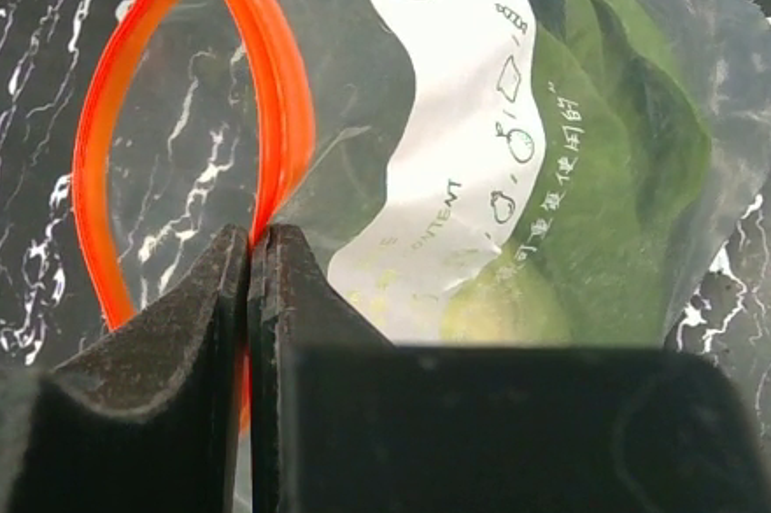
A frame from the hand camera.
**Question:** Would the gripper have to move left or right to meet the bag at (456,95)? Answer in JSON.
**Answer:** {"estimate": "right"}

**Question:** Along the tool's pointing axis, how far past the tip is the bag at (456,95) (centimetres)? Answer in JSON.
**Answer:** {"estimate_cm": 4.0}

